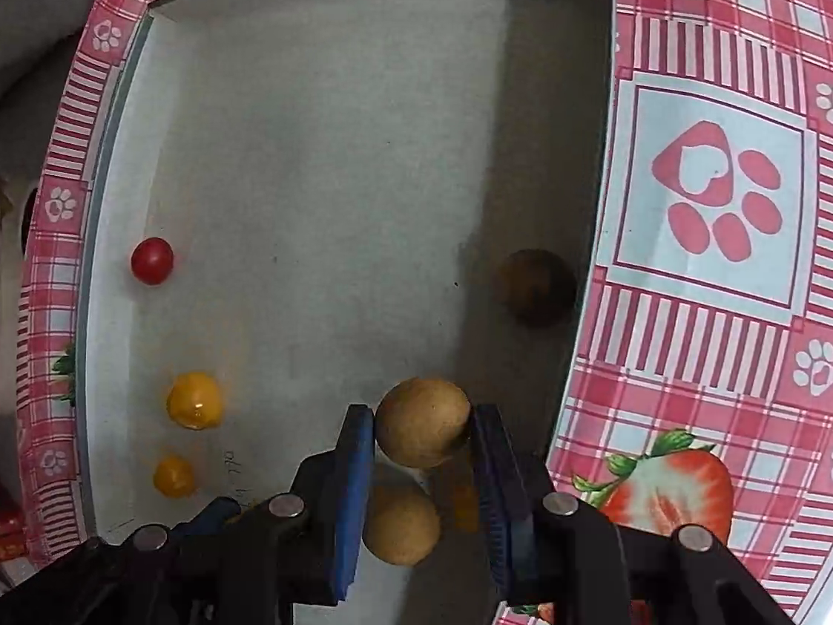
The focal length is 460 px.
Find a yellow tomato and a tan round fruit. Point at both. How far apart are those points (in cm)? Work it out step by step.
Yellow tomato: at (193, 401), depth: about 16.2 cm
Tan round fruit: at (420, 421), depth: about 11.1 cm
Gap in the image plane: about 9.0 cm
Depth gap = 16.2 - 11.1 = 5.1 cm
Total distance = sqrt(gap in the image plane^2 + depth gap^2) = sqrt(9.0^2 + 5.1^2) = 10.3 cm
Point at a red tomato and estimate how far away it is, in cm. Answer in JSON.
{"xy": [153, 257], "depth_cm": 17.6}
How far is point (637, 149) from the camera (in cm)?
12.9
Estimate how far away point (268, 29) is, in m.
0.17
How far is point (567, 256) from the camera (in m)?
0.14
